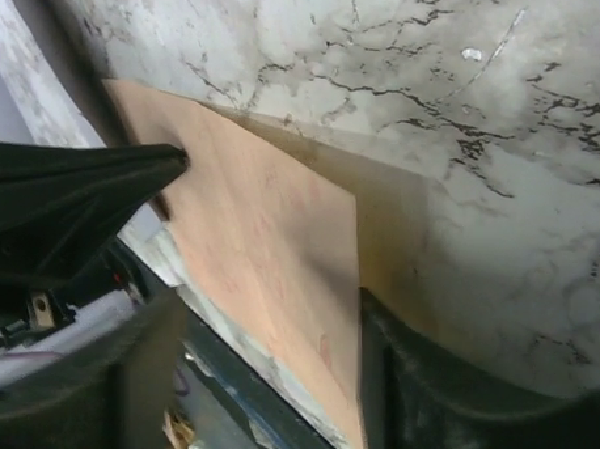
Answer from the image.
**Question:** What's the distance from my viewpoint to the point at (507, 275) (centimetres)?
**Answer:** 10.8 cm

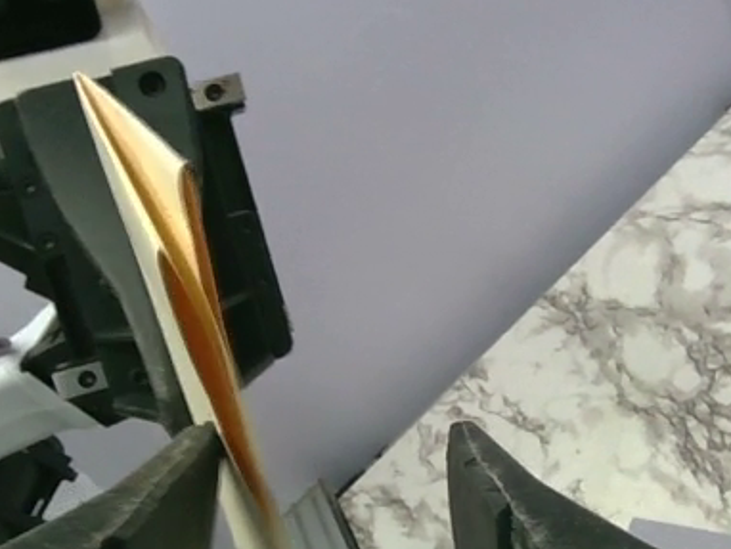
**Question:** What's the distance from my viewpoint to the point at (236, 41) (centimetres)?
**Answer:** 76.4 cm

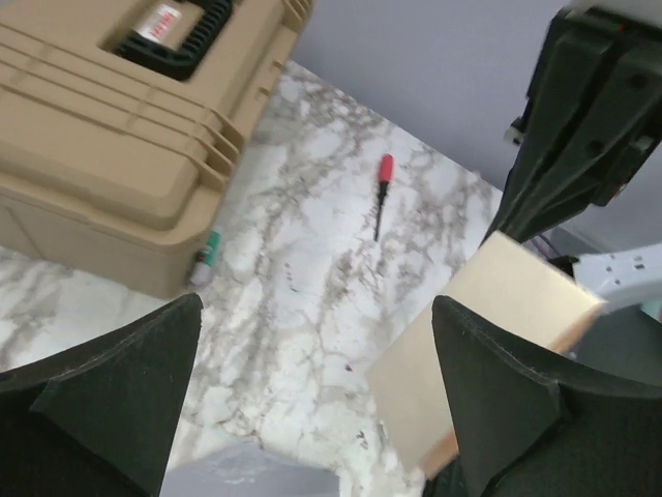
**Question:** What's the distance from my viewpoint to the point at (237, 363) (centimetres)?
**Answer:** 47.1 cm

